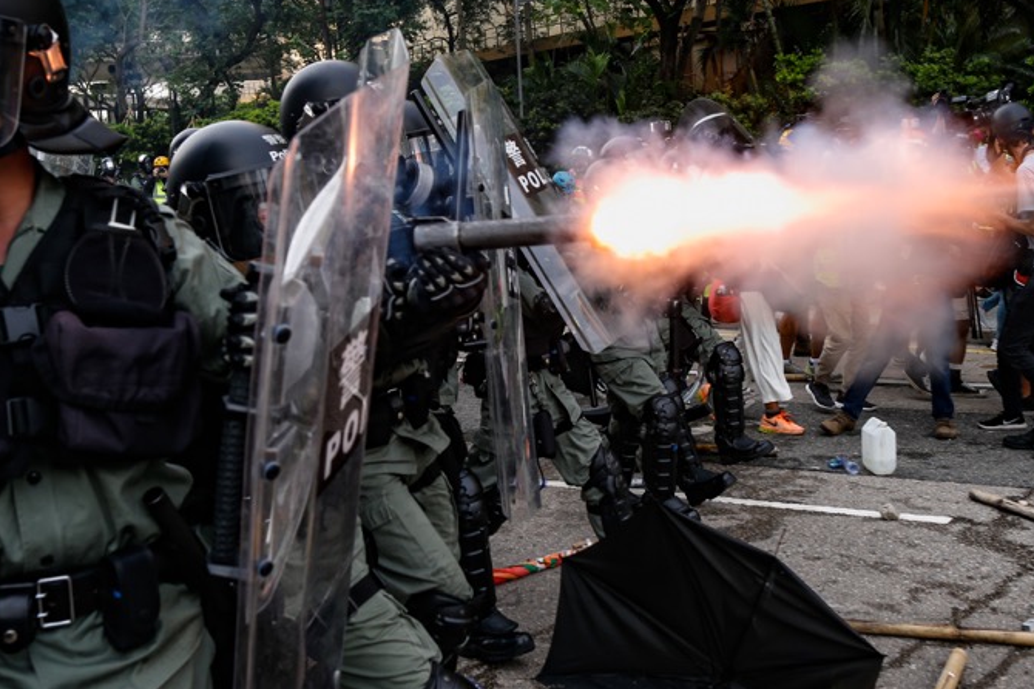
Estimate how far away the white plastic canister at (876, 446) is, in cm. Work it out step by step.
Opposite edges: (877, 417), (877, 475)
Actual size ≈ 31.6 cm
Apparent size = 475 − 417 = 58 px
Focal length ≈ 1150 px
Distance = focal length × actual size ÷ apparent size = 1150 × 31.6 ÷ 58 = 626.6 cm
